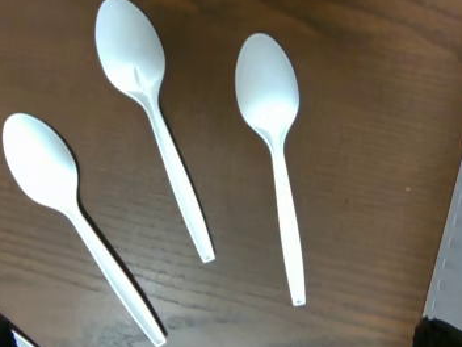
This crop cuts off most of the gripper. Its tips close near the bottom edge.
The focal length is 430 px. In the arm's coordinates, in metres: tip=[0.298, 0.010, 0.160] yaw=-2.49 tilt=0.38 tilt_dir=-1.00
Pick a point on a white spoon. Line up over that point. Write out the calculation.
White spoon: pixel (265, 79)
Where the gripper would land: (197, 225)
Offset right in the picture ≈ 0.039 m
Offset up in the picture ≈ 0.089 m
Picture right, in the arm's axes = (cos(yaw), sin(yaw)) = (cos(-2.49), sin(-2.49)) = (-0.795, -0.606)
Picture up, in the arm's axes = (-sin(yaw), cos(yaw)) = (0.606, -0.795)
Move = offset right × picture right + offset up × picture up = 0.039 × (-0.795, -0.606) + 0.089 × (0.606, -0.795) = (0.023, -0.094) m
New position = tip + move = (0.298, 0.010) + (0.023, -0.094) = (0.321, -0.084) m
Distance to move = √(0.023² + (-0.094)²) = 0.097 m
Lined up before the move (within 0.02 m)? 0.097 ≥ 0.02, so no
